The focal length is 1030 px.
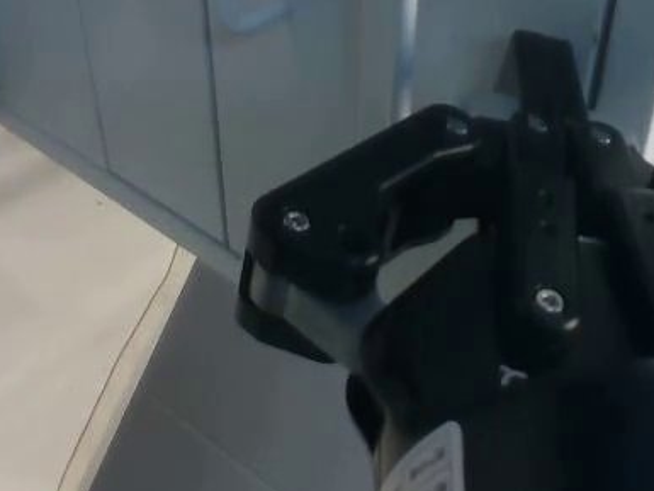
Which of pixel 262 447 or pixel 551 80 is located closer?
pixel 551 80

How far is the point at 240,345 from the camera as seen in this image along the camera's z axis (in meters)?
1.406

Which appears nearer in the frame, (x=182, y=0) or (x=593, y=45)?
(x=593, y=45)

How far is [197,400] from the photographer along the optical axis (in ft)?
4.824

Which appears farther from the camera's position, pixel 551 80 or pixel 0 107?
pixel 0 107

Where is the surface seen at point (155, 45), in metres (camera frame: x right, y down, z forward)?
(-0.063, -0.074, 0.387)

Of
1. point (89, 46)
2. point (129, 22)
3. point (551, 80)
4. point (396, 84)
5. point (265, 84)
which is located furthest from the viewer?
point (89, 46)

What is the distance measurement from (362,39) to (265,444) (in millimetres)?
1151

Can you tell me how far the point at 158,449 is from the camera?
153.4 cm

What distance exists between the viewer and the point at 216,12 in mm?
345

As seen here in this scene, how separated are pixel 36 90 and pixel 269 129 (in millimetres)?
175

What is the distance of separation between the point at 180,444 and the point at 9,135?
1011 mm

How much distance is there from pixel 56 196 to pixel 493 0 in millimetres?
393

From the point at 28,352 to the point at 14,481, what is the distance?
9.8 centimetres

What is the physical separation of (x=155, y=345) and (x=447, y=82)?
48.8 centimetres

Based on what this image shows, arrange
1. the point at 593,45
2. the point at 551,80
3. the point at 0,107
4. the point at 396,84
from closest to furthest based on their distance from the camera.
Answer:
the point at 551,80 < the point at 593,45 < the point at 396,84 < the point at 0,107

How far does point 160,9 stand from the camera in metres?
0.372

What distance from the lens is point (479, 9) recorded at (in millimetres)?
258

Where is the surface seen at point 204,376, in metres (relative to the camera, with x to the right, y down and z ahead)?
(-0.169, 0.182, 1.456)

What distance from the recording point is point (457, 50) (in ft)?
0.884

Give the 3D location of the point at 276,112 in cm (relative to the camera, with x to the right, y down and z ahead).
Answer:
(-1.7, -4.5, 34.9)

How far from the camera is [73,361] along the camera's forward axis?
2.195ft

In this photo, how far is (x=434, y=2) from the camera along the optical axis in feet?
0.881
